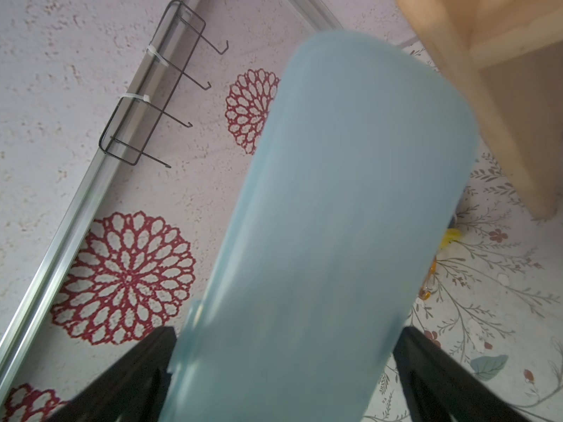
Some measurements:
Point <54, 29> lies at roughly 12.6 inches from the camera.
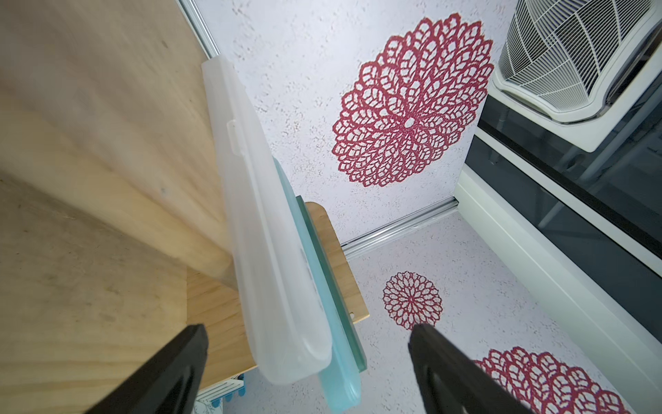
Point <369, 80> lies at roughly 17.4 inches from the camera.
